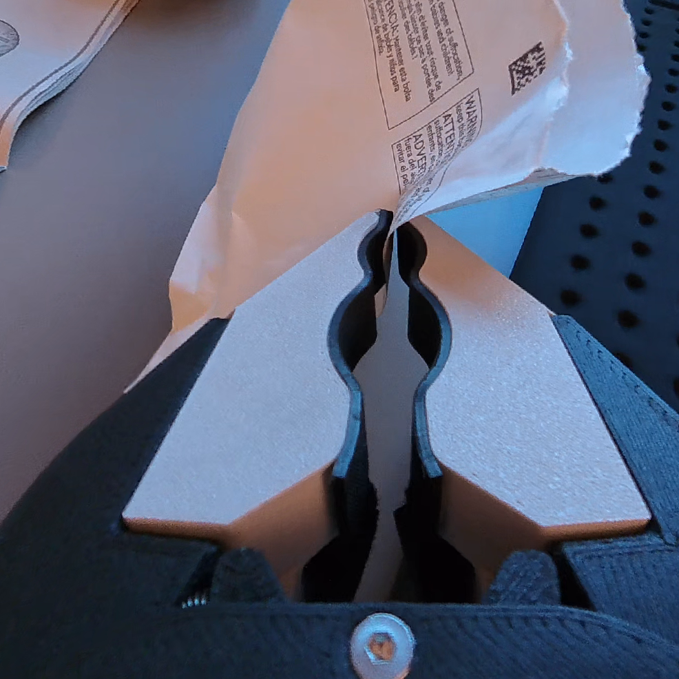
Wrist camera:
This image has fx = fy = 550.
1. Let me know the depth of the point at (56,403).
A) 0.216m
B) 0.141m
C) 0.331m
A
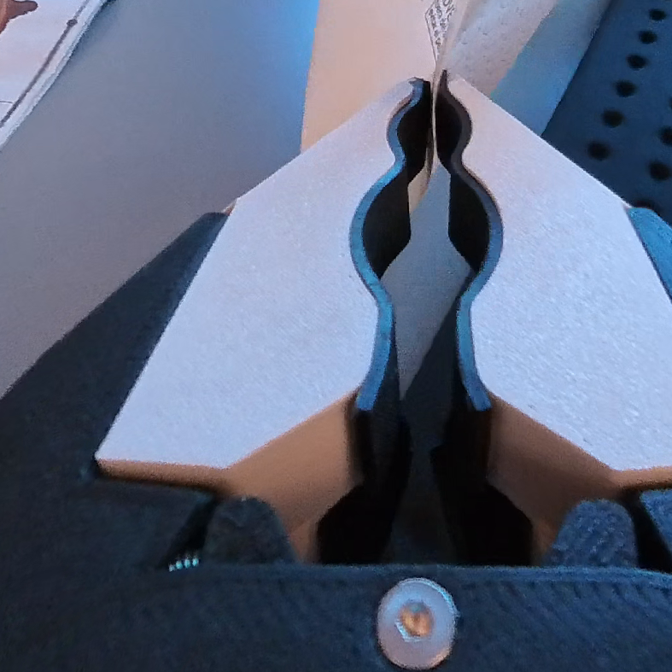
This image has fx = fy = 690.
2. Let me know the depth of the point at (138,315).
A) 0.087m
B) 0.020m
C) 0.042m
A
